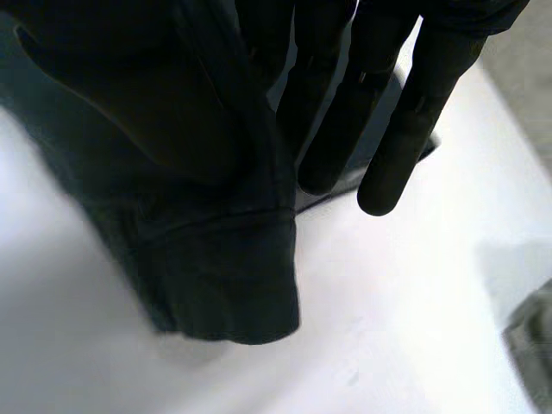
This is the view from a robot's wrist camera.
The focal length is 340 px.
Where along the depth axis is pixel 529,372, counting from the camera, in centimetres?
30.8cm
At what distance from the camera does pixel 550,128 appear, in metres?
0.579m
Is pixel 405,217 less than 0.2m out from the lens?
No
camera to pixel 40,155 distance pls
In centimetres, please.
17.0cm
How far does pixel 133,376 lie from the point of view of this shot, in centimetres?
15.8cm
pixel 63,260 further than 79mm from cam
Yes
